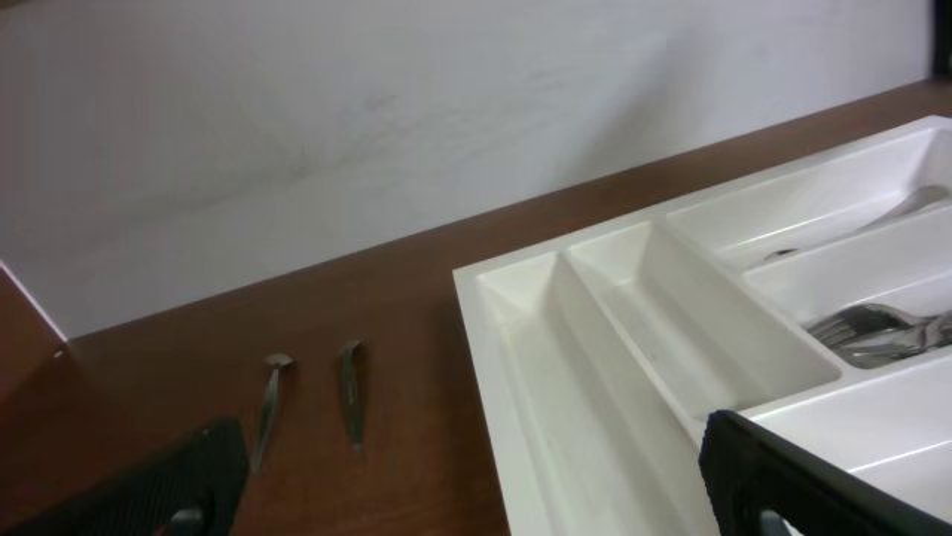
Query: Robot self-check: advance 200 mm in gripper direction; still short of the spoon at pixel (x=278, y=362)?
A) No
B) Yes
Result: B
Query: From the wrist camera, does the spoon at pixel (x=278, y=362) show up left or right of the gripper?
A) right
B) left
Result: B
Query: How far ahead of your fingertips is the fork at pixel (x=867, y=319), counting only the way the gripper faces?
A) 182 mm
B) 91 mm
Result: A
Query: Which direction and how far sideways to align the fingertips with the fork at pixel (x=867, y=319)?
A) 242 mm left
B) 242 mm right
Result: B
